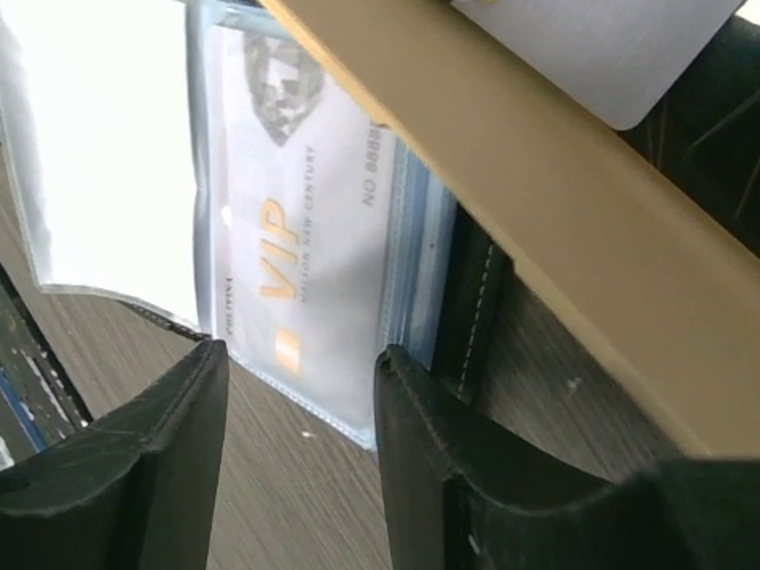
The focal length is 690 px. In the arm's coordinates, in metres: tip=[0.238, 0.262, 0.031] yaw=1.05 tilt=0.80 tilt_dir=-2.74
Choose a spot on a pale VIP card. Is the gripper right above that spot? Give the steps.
Pale VIP card: pixel (289, 210)
Spot straight below the gripper: (333, 334)
Error right in the picture: about -0.013 m
Error up in the picture: about 0.027 m
Picture right, in the arm's axes = (cos(yaw), sin(yaw)) = (cos(1.05), sin(1.05)) = (0.498, 0.867)
Picture up, in the arm's axes = (-sin(yaw), cos(yaw)) = (-0.867, 0.498)
Move = error right * picture right + error up * picture up = -0.013 * (0.498, 0.867) + 0.027 * (-0.867, 0.498) = (-0.030, 0.002) m
New position = tip + move = (0.238, 0.262) + (-0.030, 0.002) = (0.208, 0.264) m
Length of the move = sqrt((-0.030)^2 + 0.002^2) = 0.030 m
Lined up (within 0.02 m)? 0.030 >= 0.02, so no
